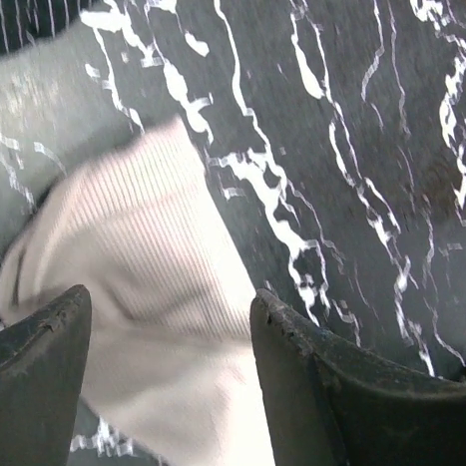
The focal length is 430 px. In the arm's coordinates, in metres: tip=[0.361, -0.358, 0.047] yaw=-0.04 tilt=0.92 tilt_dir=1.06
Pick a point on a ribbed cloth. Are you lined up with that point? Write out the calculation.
Ribbed cloth: at (150, 270)
Spot straight below the gripper: (148, 287)
Gap right in the picture ≈ 0.001 m
Gap up in the picture ≈ 0.007 m
Picture right, in the arm's axes = (cos(yaw), sin(yaw)) = (cos(-0.04), sin(-0.04)) = (0.999, -0.040)
Picture up, in the arm's axes = (-sin(yaw), cos(yaw)) = (0.040, 0.999)
Move = gap right × picture right + gap up × picture up = 0.001 × (0.999, -0.040) + 0.007 × (0.040, 0.999) = (0.001, 0.007) m
New position = tip + move = (0.361, -0.358) + (0.001, 0.007) = (0.362, -0.351) m
Distance to move = √(0.001² + 0.007²) = 0.007 m
Lined up (within 0.02 m)? 0.007 < 0.02, so yes
